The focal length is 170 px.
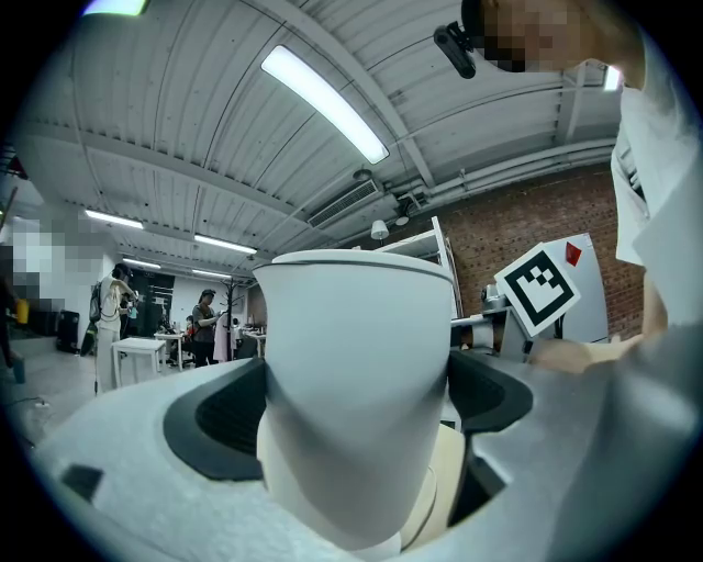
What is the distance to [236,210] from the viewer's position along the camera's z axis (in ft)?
7.926

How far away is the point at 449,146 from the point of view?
5.006 ft

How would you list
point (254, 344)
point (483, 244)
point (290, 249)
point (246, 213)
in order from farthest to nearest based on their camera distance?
point (290, 249) > point (246, 213) > point (483, 244) > point (254, 344)

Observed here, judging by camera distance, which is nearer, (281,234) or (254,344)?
(254,344)

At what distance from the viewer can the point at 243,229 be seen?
3.002 metres

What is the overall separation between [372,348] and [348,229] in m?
2.870

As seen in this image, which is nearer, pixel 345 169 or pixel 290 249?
pixel 345 169

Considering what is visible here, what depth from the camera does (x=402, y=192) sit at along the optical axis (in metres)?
2.082

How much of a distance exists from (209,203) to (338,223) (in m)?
2.261

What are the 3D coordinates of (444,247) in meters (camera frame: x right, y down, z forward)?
(0.826, -0.291, 1.405)

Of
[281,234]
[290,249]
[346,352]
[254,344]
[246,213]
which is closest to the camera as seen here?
[346,352]

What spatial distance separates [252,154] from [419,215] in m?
2.403

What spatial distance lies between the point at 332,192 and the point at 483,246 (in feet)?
7.302

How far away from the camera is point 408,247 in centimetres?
181.0

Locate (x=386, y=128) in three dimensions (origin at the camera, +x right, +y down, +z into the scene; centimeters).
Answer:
(32.9, -157.5, 136.5)

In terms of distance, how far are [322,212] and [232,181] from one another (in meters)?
1.376

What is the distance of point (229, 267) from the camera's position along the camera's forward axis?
14.953 feet

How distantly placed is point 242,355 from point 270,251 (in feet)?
11.482

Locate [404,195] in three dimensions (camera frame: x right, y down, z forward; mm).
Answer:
(659, -1097, 1998)

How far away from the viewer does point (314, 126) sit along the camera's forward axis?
1.330m

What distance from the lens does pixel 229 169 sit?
63.32 inches

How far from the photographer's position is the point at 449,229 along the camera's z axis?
6.616 feet
